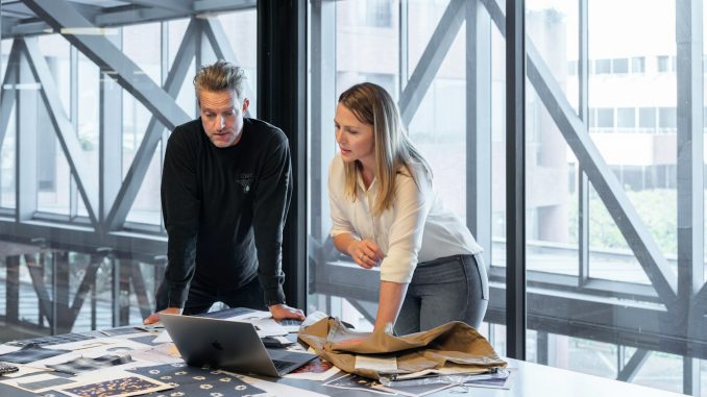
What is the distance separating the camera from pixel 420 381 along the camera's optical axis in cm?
208

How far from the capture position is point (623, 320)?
3910 mm

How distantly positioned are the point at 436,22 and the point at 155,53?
1.36 metres

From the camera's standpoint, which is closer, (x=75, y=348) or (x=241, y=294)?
(x=75, y=348)

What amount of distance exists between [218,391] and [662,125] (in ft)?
7.69

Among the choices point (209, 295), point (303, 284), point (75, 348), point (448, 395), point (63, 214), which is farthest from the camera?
point (303, 284)

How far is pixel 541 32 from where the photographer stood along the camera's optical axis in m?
4.05

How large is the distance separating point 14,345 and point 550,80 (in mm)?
2546

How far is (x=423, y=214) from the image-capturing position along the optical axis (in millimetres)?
2645

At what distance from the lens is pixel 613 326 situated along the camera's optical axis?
3.95 m

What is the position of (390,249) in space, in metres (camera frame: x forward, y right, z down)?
(2.60, 0.10, 0.14)

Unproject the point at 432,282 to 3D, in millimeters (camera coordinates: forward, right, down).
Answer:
(2955, 254, 272)

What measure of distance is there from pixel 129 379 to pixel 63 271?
1.99m

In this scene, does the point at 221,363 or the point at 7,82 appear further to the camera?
the point at 7,82

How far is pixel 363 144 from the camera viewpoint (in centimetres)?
266

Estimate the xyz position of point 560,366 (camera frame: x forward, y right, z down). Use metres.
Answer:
(4.28, 0.97, 0.78)

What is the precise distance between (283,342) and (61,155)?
1857 millimetres

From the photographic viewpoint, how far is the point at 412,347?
7.34 feet

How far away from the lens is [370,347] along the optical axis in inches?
87.2

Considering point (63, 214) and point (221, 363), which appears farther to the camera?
point (63, 214)

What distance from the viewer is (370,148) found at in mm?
2680

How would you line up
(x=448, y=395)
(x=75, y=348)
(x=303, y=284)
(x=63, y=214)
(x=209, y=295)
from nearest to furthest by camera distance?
(x=448, y=395) → (x=75, y=348) → (x=209, y=295) → (x=63, y=214) → (x=303, y=284)

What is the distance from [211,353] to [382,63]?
9.40 ft
